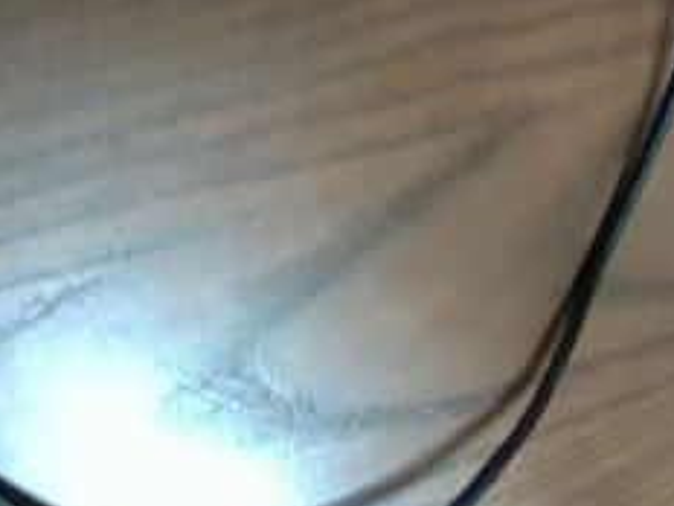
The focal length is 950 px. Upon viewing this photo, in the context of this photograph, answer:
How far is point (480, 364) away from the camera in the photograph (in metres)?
0.26

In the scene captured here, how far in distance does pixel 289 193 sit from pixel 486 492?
0.344 feet

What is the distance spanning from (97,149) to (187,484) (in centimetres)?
8.4

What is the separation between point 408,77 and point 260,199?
4.7 cm

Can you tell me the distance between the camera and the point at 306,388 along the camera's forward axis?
0.24 meters

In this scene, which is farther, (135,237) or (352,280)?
(352,280)

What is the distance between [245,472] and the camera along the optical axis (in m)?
0.23

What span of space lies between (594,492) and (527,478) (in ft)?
0.08

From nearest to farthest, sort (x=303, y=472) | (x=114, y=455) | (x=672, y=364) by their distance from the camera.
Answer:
(x=114, y=455), (x=303, y=472), (x=672, y=364)

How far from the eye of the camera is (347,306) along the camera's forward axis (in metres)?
0.24

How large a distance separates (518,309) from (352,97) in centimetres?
7.6

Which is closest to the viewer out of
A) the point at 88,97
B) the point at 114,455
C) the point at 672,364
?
the point at 88,97

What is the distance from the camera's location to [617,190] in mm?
260

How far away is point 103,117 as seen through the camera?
0.20 m

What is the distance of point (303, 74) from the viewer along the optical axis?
0.22 metres

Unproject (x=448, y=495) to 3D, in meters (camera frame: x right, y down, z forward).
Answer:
(0.030, 0.065, 0.262)

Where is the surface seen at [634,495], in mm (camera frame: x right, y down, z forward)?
(87, 71, 288)

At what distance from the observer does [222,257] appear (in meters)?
0.22

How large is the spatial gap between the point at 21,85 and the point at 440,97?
0.327 ft

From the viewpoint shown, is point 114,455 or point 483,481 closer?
point 114,455

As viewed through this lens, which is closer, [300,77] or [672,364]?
[300,77]

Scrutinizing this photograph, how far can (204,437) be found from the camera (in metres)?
0.23

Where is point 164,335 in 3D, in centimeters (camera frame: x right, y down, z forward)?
(-4.0, 1.9, 21.9)
